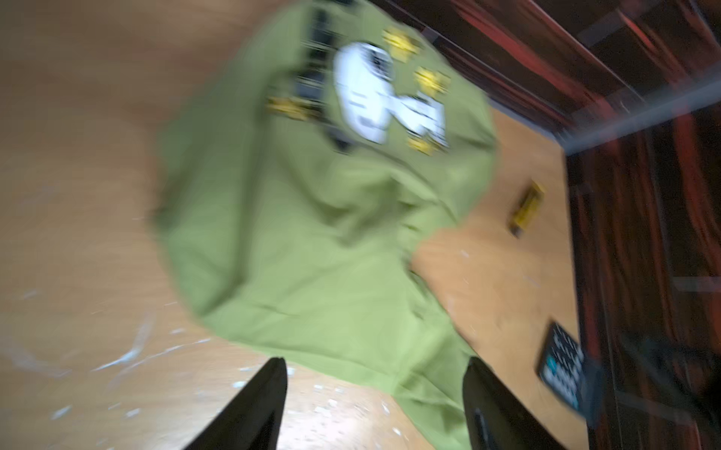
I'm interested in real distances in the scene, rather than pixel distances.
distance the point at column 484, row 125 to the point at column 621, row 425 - 65.4 centimeters
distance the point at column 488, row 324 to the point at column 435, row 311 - 18.6 centimeters
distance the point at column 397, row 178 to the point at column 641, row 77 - 58.6 centimeters
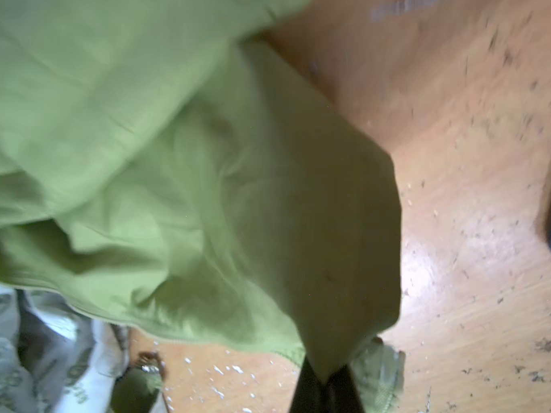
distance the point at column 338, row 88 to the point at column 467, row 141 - 9.1 centimeters
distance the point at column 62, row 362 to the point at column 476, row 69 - 44.9 centimeters
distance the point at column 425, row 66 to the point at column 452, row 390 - 23.7 centimeters
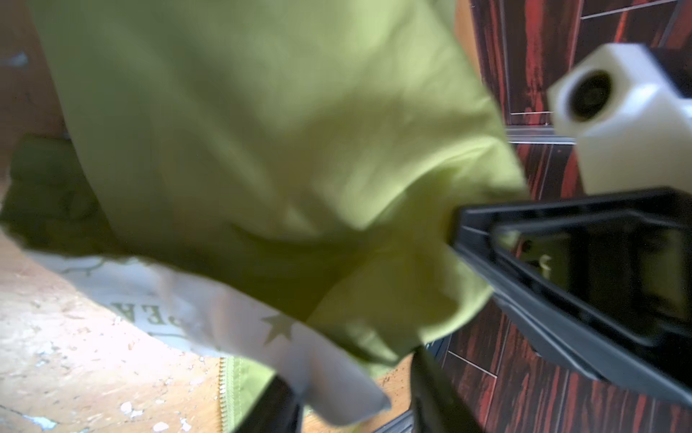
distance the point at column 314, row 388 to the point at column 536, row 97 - 73.6 centimeters
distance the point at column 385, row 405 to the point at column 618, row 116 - 15.0 centimeters
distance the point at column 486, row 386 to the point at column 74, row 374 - 66.6 centimeters
